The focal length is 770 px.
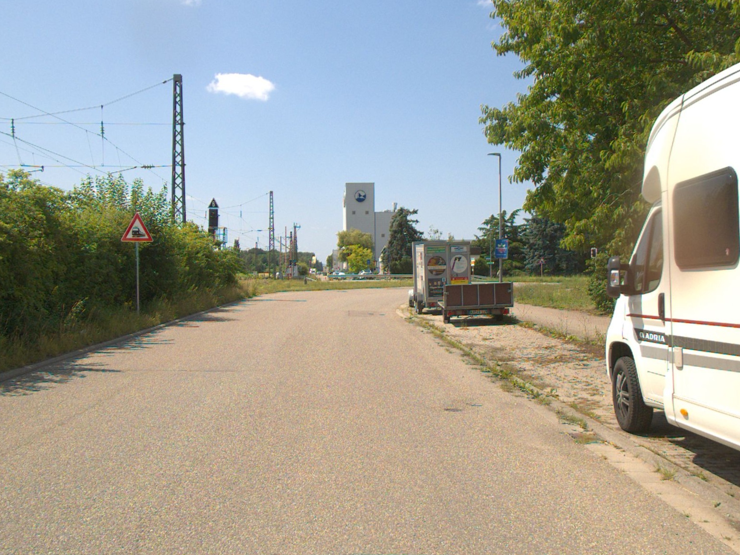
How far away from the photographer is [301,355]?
13531 millimetres

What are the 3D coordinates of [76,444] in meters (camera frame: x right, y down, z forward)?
(-2.55, 1.38, 6.61)

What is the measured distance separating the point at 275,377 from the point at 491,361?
3867 millimetres

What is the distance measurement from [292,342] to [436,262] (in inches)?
450

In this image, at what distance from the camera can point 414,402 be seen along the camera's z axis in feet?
29.3

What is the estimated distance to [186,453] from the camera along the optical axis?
6.32 metres

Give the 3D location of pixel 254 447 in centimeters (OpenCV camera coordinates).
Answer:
(-100, 140, 662)

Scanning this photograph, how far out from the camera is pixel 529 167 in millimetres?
12505

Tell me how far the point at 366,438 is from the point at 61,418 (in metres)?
3.20

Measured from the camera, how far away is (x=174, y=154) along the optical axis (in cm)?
3823

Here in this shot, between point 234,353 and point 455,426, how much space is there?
6.99 m

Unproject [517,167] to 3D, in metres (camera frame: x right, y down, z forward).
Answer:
(2.42, -1.71, 12.63)

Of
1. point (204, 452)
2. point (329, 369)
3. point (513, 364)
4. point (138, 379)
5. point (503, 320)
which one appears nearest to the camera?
point (204, 452)

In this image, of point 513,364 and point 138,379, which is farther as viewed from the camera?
point 513,364

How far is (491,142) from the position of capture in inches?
550

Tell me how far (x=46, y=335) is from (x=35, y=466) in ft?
24.5

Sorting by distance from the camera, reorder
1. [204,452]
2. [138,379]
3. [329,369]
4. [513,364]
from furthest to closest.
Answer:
[513,364]
[329,369]
[138,379]
[204,452]

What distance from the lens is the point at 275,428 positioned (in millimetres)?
7322

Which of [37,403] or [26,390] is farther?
[26,390]

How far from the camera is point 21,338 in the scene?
12.4 meters

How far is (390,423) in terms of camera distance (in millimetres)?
7689

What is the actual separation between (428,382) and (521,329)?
27.7ft

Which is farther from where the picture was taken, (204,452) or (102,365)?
(102,365)
